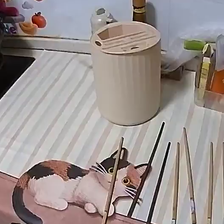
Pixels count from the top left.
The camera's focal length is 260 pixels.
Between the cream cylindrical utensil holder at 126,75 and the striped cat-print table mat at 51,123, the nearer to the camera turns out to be the cream cylindrical utensil holder.
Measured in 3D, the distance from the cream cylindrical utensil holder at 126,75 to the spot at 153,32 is 11.2 cm.
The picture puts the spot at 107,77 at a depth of 53.1 cm.
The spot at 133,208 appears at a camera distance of 47.3 cm.
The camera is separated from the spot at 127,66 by 49.5 cm.
